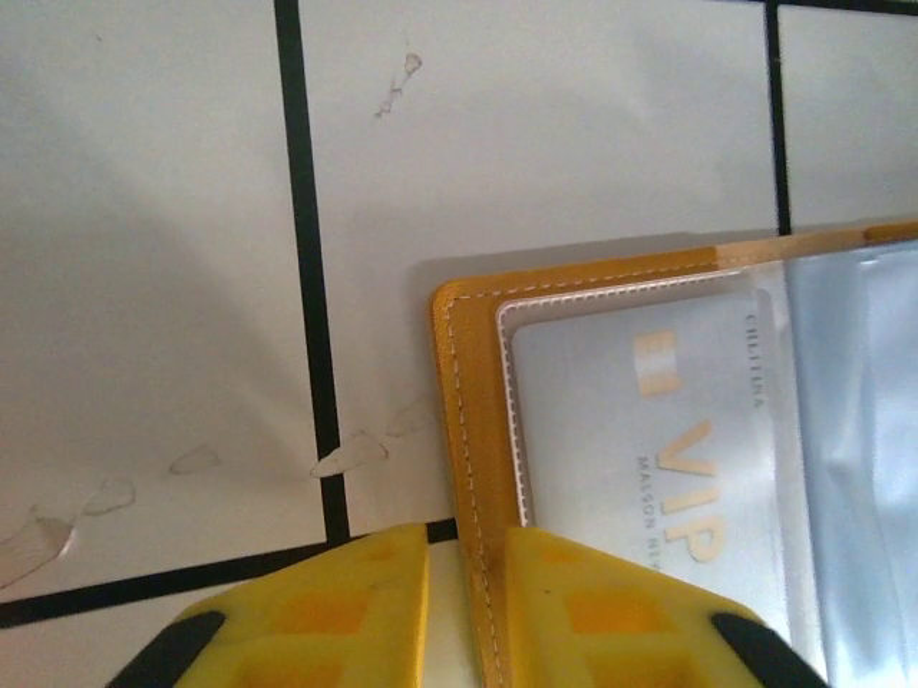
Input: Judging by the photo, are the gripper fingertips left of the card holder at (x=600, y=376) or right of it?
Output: left
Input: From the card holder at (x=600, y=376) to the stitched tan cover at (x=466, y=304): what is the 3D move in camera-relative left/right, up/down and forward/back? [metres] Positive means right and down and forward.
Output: -0.024, -0.012, -0.005
